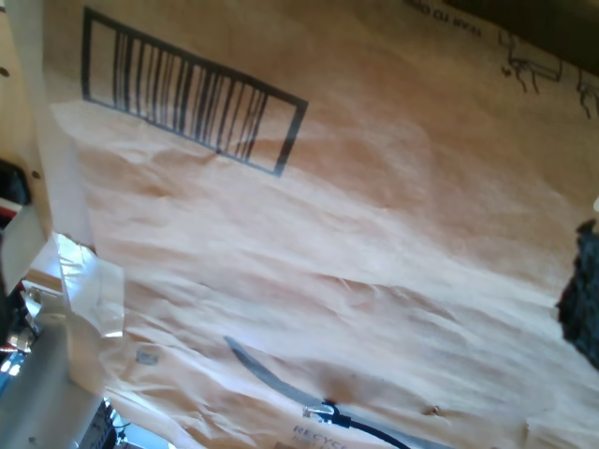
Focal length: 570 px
depth diff the surface at (82, 300) - the barcode near (191, 93): 24 cm
the surface at (258, 233) observed depth: 26 cm
shallower of the surface at (460, 28) and the surface at (352, 299): The surface at (460, 28)
farther one between the surface at (432, 311) and the surface at (143, 14): The surface at (432, 311)
the surface at (132, 214) depth value: 28 cm
